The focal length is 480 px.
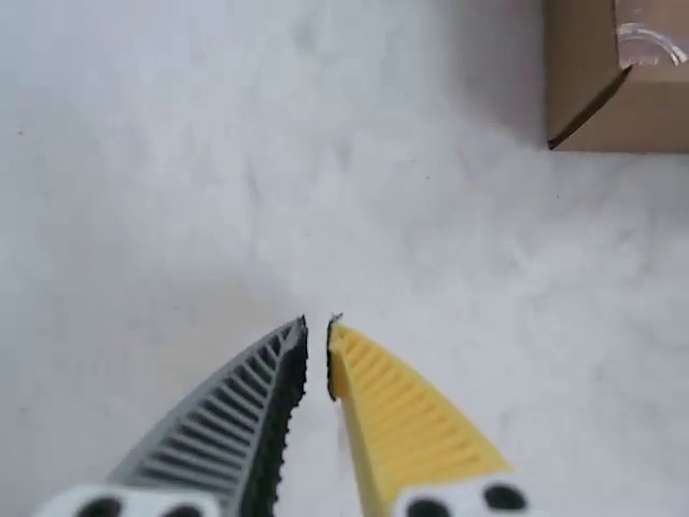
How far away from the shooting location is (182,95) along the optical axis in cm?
19.1

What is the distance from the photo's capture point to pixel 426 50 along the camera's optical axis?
0.620 feet

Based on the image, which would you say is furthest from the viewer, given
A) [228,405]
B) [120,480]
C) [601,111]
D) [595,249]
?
[595,249]

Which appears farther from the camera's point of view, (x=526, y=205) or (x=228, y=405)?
(x=526, y=205)

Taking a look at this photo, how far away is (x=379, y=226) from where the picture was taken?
178 millimetres

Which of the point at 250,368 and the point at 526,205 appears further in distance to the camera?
the point at 526,205

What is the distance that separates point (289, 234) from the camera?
0.588ft

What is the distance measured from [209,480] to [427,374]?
10.2cm

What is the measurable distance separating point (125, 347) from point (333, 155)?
0.103 metres

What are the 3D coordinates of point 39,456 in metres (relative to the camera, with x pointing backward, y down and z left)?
(-0.169, 0.069, 0.107)

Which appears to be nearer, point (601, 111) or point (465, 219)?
point (601, 111)

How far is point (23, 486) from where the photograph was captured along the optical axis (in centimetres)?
16.7

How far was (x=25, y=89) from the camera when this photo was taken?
195 millimetres

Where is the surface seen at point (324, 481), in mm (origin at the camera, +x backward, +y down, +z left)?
(-163, 75, 7)

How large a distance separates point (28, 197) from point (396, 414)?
0.168 m

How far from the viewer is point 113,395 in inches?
6.77

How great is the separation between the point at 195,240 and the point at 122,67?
78 millimetres

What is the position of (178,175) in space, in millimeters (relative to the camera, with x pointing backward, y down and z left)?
(-185, -32, 64)

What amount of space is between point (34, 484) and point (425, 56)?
210mm

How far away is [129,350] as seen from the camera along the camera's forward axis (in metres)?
0.174

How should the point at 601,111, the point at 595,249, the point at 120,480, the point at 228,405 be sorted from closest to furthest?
1. the point at 120,480
2. the point at 228,405
3. the point at 601,111
4. the point at 595,249

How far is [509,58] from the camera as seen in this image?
0.610ft

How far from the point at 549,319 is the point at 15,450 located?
7.58 inches
